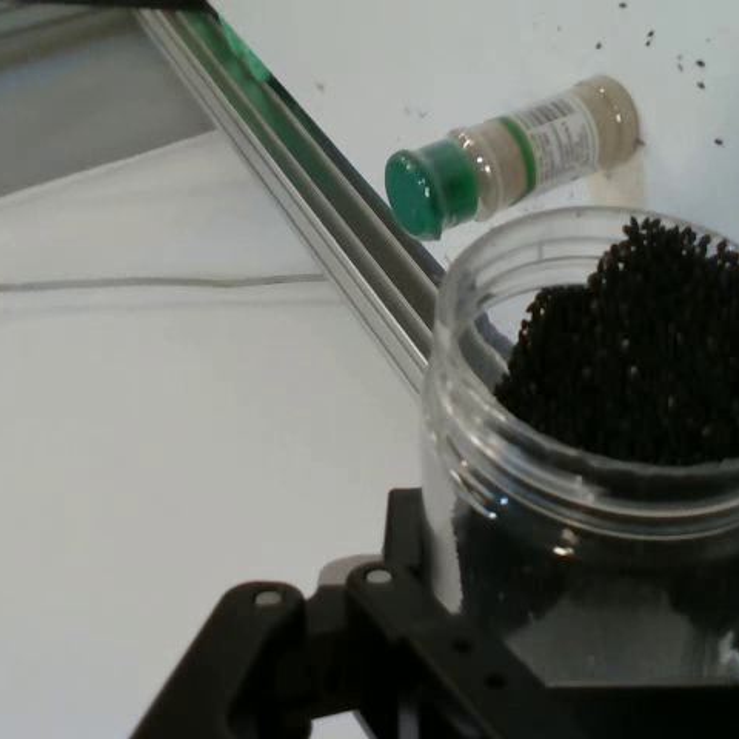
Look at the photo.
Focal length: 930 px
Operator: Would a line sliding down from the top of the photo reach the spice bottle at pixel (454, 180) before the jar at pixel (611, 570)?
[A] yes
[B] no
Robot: A
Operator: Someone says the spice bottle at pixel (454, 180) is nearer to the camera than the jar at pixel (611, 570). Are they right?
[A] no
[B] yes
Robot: A
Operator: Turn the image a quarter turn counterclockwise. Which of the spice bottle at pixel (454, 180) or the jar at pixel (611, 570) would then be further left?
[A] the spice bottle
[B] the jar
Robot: A
